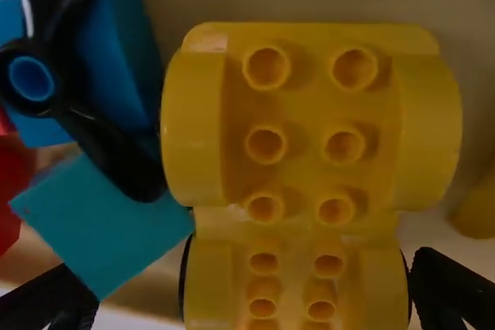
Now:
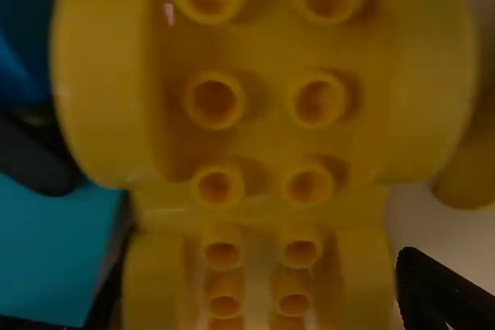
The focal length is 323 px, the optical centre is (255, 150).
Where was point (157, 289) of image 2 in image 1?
[210, 277]
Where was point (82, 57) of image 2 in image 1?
[187, 93]
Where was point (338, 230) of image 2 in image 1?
[363, 245]
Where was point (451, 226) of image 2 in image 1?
[466, 255]
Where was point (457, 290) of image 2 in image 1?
on the gripper
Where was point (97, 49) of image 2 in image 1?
[198, 89]
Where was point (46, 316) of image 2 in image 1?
on the gripper
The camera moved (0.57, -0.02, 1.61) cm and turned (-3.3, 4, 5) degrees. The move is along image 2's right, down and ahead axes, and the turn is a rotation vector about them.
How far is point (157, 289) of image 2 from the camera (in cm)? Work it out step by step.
Match in image 1: (210, 277)
Lens distortion: small
With the camera's turn undone = (210, 277) rotated by (3.3, -4, -5) degrees = (198, 262)
Parallax in x = 198 - 157 = 41 px
Pixels from centre = 198 - 255 = -57 px
Depth = (focal length · move right - pixels from centre · move ahead) / parallax = (323 · 0.57 - (-57) · 1.61) / 41 = (184.11 - (-91.77)) / 41 = 275.88 / 41 = 6.7 cm
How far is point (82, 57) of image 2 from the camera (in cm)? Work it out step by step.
Match in image 1: (187, 93)
Lens distortion: small
With the camera's turn undone = (187, 93) rotated by (3.3, -4, -5) degrees = (156, 80)
Parallax in x = 156 - 82 = 74 px
Pixels from centre = 156 - 255 = -99 px
Depth = (focal length · move right - pixels from centre · move ahead) / parallax = (323 · 0.57 - (-99) · 1.61) / 74 = (184.11 - (-159.39)) / 74 = 343.5 / 74 = 4.6 cm
